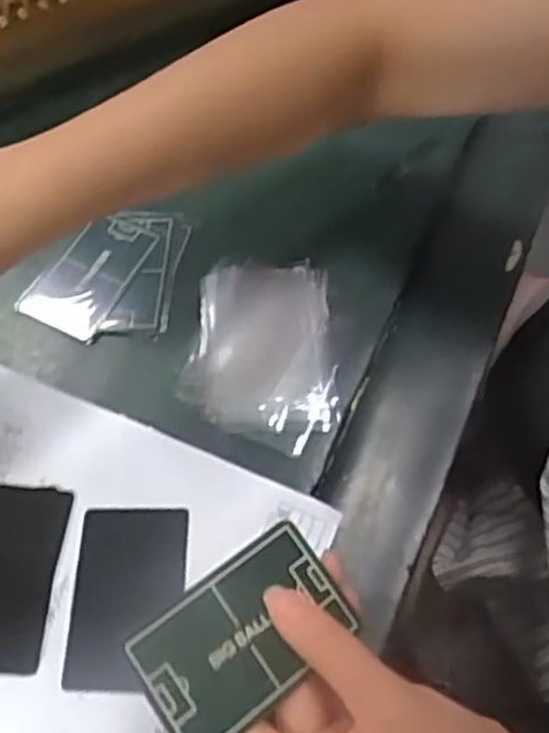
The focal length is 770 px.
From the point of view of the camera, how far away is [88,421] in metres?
0.421

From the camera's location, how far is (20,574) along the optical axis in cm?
38.7

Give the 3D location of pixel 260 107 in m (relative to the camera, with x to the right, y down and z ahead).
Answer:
(-0.007, -0.124, 0.364)

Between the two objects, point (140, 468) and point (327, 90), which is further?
point (140, 468)

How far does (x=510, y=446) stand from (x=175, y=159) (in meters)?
0.321

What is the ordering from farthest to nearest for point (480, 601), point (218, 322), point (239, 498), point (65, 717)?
point (480, 601)
point (218, 322)
point (239, 498)
point (65, 717)

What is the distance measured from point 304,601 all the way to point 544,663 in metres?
0.255

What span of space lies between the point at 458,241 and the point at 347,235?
6.8cm

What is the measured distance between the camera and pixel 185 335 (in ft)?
1.455

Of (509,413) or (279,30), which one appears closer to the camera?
(279,30)

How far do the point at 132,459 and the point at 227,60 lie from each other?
0.208 metres

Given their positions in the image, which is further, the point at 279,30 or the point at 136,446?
the point at 136,446

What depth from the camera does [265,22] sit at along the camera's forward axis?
0.379 meters

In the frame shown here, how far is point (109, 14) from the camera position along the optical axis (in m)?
0.517

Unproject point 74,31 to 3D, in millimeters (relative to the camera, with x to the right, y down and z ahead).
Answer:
(-137, -230, 513)

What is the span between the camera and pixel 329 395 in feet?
1.396

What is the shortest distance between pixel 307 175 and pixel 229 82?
0.473 ft

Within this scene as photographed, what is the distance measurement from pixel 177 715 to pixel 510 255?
1.050 ft

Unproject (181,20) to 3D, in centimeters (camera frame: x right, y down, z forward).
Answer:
(-6.9, -25.5, 55.3)

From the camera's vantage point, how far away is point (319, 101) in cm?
37.1

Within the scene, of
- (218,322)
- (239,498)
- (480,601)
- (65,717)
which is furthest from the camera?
(480,601)

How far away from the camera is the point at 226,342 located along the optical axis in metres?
0.437

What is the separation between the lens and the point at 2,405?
1.403 feet
